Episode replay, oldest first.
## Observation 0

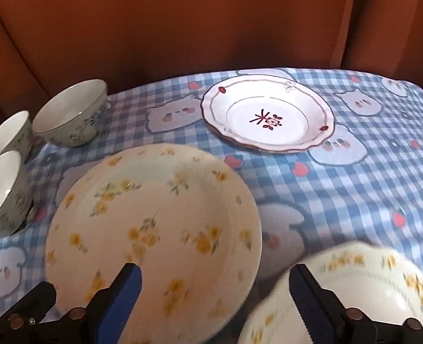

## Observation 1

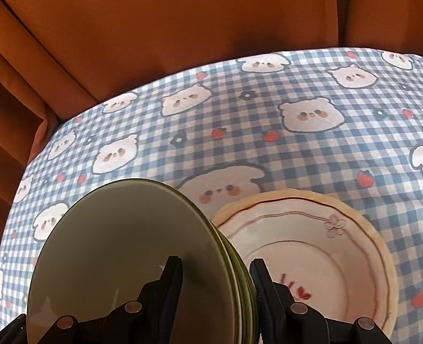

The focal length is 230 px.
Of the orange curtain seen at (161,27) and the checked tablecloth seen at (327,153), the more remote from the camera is the orange curtain.
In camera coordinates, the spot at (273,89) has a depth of 0.375 m.
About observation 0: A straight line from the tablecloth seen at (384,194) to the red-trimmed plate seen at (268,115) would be 0.186 m long.
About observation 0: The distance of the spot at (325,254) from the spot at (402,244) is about 0.130 m.
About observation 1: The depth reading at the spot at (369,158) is 0.252 m.
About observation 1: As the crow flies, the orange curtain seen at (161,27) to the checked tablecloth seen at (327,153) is 0.384 m.
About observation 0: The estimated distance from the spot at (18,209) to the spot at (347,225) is 0.366 m.
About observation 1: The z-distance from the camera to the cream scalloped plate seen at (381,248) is 0.148 m.
